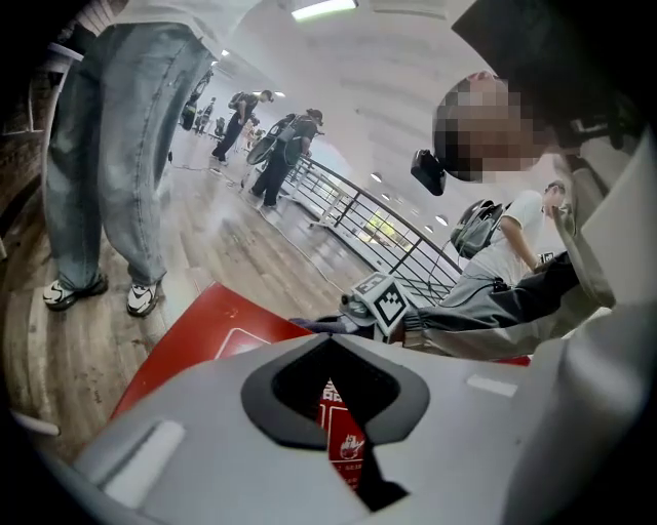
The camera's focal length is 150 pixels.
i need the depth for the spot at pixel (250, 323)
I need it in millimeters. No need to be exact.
124 millimetres

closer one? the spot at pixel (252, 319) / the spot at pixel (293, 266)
the spot at pixel (252, 319)

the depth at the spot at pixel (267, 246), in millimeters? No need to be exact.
1285 millimetres

